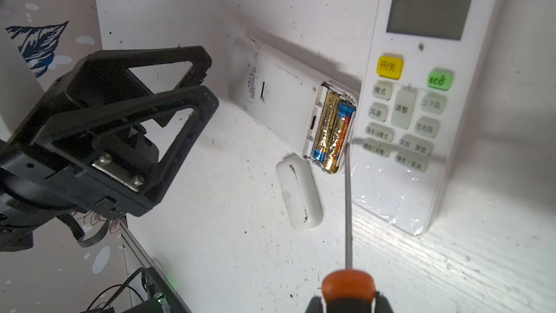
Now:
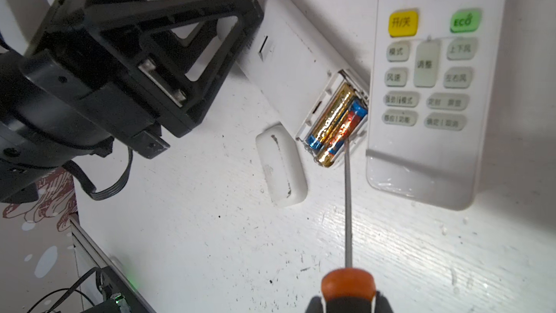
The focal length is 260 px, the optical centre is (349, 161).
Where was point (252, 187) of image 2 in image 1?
[274, 208]
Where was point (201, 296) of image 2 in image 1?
[231, 302]
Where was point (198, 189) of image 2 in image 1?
[227, 205]
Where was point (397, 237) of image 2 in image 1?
[405, 267]
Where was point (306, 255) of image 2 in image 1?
[323, 274]
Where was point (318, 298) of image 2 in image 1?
on the gripper
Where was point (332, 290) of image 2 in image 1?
on the gripper
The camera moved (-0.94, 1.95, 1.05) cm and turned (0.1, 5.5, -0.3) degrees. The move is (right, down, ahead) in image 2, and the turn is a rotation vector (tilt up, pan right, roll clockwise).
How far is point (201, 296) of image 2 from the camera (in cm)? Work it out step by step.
Match in image 1: (231, 302)
Lens distortion: small, but non-square pixels can throw off triangulation
Depth by eye ~ 29.6 cm
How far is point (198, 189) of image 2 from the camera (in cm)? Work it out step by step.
Match in image 1: (227, 205)
Lens distortion: small
With the camera's turn undone = (227, 205) rotated by (-0.1, -5.5, 0.3) degrees = (195, 207)
Disparity in y = 207 - 189 = 18 px
Pixels from centre = 207 - 161 = 46 px
Depth = (focal length * move down - pixels from centre * move ahead) / disparity = (260 * 1.95 - 46 * 1.05) / 18 = (507 - 48.3) / 18 = 458.7 / 18 = 25.5 cm
